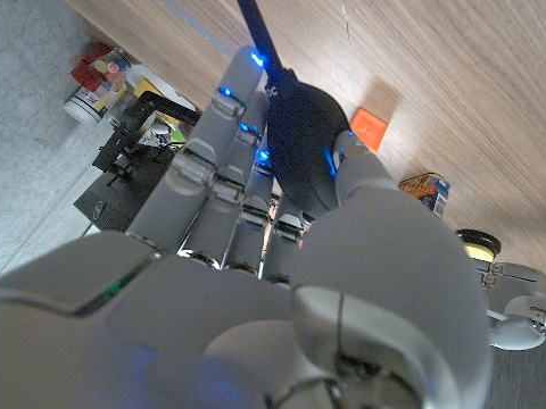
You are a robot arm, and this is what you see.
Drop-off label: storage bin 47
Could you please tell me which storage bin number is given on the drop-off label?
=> The drop-off label gives storage bin 47.
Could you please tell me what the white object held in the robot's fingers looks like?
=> It's actually black, rounded, with a narrow handle-like end.
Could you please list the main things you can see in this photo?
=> Robot hand, black object, small block, can-like item, wooden surface, clutter
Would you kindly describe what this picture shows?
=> A grey robotic hand with blue lights on its fingers holds a dark rounded object over a wood-grain surface, with a few small items nearby and more clutter off to the left.
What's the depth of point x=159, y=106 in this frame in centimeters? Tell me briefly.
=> The distance from the camera to point x=159, y=106 is 75.5 centimeters.
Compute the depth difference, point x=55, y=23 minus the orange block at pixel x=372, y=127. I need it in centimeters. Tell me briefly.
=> Relative to the orange block at pixel x=372, y=127, point x=55, y=23 is further back by 35.4 centimeters.
